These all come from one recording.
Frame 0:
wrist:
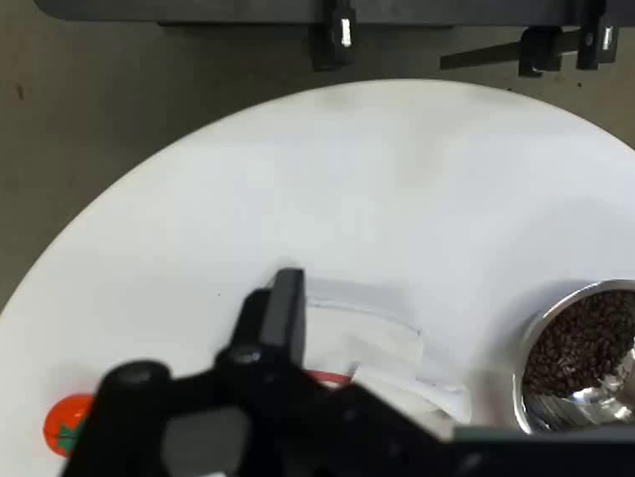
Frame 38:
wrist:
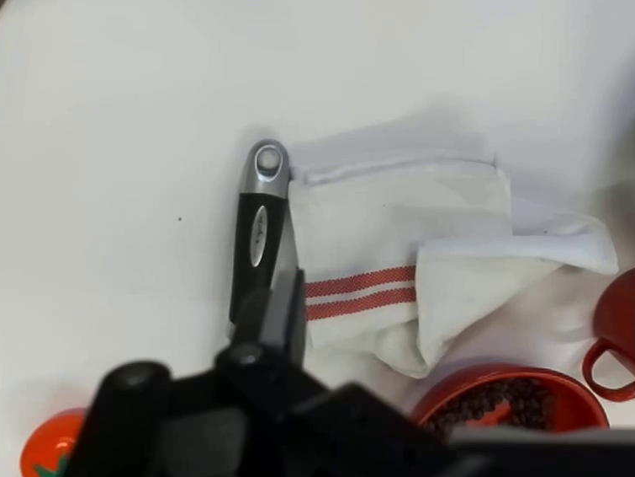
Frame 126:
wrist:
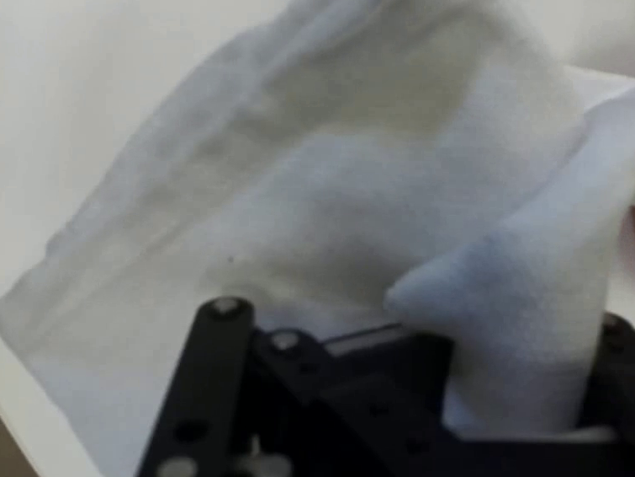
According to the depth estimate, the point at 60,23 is 0.29 m from the camera.
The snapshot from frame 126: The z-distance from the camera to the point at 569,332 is 0.11 m.
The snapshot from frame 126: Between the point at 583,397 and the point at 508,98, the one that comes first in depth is the point at 583,397.
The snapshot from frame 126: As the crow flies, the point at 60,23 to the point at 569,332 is 0.27 m.
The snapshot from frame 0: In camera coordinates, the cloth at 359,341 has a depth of 0.63 m.
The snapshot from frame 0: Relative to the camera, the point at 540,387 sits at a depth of 0.64 m.
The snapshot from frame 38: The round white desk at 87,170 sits 0.39 m from the camera.
